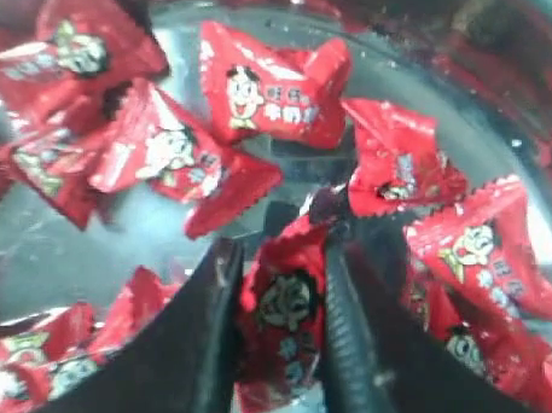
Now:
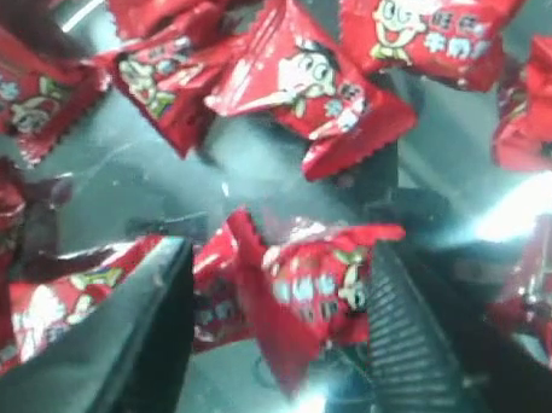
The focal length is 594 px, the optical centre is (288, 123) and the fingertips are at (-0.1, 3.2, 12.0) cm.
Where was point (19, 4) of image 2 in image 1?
out of view
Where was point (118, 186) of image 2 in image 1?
[36, 260]
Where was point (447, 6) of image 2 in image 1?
[276, 81]
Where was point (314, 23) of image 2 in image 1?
[174, 104]
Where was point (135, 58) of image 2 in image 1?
[24, 150]
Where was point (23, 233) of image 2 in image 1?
out of view
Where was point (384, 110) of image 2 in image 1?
[244, 172]
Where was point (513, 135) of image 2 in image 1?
[358, 183]
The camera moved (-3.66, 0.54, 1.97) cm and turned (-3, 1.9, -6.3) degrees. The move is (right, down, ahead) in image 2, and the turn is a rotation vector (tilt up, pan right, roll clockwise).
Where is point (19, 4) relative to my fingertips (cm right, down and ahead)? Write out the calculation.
Match in image 1: out of view, so can't triangulate
Depth by eye ~ 12.8 cm
Right of the camera = (x - centre x) * depth / focal length = (19 - 288) * 12.8 / 594 = -5.8 cm
Down from the camera = (y - centre y) * depth / focal length = (4 - 123) * 12.8 / 594 = -2.6 cm
Offset = (right, down, depth) - fingertips = (-5.8, -2.6, 12.8) - (-0.1, 3.2, 12.0) = (-5.7, -5.8, 0.8) cm
Is that point where the fingertips would close? no
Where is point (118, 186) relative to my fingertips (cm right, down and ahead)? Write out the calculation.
Match in image 1: (36, 260)
Lens distortion: small
Without the rotation = (36, 260) rotated by (3, -1.9, 6.3) degrees = (3, 200)
Shift in x = 3 - 118 = -115 px
Pixels from centre = 3 - 288 = -285 px
Depth = (focal length * move right - pixels from centre * move ahead) / shift = (594 * (-3.66) - (-285) * 1.97) / (-115) = (-2174.04 - (-561.45)) / (-115) = -1612.59 / (-115) = 14.0 cm
Right of the camera = (x - centre x) * depth / focal length = (118 - 288) * 14.0 / 594 = -4.0 cm
Down from the camera = (y - centre y) * depth / focal length = (186 - 123) * 14.0 / 594 = 1.5 cm
Offset = (right, down, depth) - fingertips = (-4.0, 1.5, 14.0) - (-0.1, 3.2, 12.0) = (-3.9, -1.7, 2.0) cm
Is that point where the fingertips would close? no
